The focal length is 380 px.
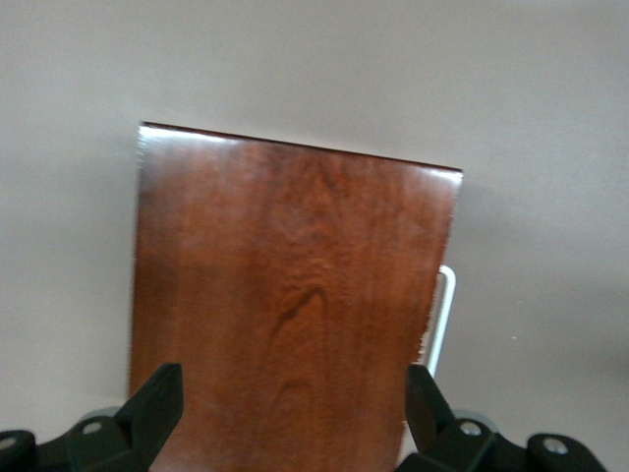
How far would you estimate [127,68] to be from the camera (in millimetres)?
491

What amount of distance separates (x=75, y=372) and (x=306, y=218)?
0.50 meters

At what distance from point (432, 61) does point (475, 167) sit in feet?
0.49

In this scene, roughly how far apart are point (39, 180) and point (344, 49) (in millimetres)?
449

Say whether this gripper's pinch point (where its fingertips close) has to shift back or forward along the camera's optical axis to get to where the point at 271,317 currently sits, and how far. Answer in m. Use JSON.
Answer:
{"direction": "forward", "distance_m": 0.165}

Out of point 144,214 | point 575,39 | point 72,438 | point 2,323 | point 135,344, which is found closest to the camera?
point 72,438

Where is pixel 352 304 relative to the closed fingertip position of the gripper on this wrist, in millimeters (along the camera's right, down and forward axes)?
(40, -8, 162)

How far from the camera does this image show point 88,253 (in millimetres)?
540

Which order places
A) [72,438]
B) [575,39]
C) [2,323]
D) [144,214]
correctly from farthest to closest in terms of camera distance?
[2,323] > [575,39] > [144,214] > [72,438]

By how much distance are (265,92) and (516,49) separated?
1.065 feet

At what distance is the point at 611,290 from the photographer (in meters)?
0.54

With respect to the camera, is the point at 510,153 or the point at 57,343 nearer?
the point at 510,153

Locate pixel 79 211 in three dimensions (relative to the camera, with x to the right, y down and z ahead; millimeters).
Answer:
(-334, -40, 529)

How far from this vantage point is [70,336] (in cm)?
56.5

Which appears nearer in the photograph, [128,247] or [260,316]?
[260,316]

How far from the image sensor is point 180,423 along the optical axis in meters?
0.35

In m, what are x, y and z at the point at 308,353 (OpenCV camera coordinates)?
(-0.008, 0.100, 0.335)

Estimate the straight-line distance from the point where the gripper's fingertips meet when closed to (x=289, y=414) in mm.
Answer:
208

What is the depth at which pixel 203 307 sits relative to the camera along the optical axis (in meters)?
0.33

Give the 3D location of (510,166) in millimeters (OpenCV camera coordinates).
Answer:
(259, -99, 508)

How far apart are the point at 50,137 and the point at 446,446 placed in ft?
1.97

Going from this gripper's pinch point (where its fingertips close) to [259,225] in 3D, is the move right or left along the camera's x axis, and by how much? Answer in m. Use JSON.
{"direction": "left", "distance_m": 0.037}

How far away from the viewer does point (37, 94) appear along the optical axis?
49.9cm

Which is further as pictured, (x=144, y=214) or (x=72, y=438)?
(x=144, y=214)

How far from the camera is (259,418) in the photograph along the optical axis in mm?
349

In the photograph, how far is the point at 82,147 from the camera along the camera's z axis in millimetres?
512

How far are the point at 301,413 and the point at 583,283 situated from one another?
17.57 inches
